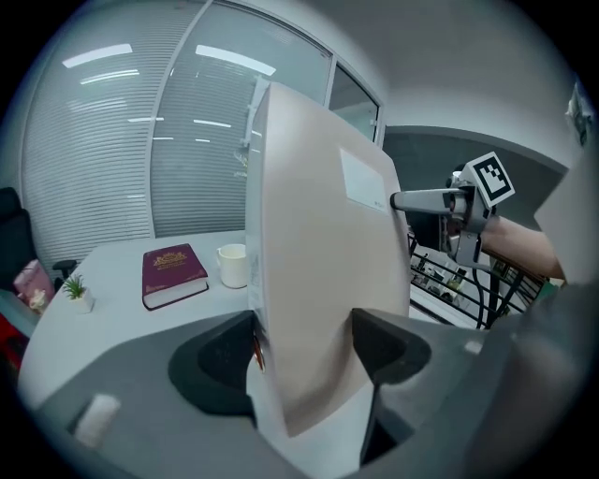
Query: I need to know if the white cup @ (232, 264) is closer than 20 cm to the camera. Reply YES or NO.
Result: NO
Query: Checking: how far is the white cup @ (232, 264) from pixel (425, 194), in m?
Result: 0.366 m or so.
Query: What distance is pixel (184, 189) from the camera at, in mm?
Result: Depth: 618 mm.
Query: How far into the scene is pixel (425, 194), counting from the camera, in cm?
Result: It's roughly 13.2 cm from the lens.
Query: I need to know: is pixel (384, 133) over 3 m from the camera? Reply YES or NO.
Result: NO
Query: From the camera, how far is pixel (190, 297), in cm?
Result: 26.5 cm, roughly.
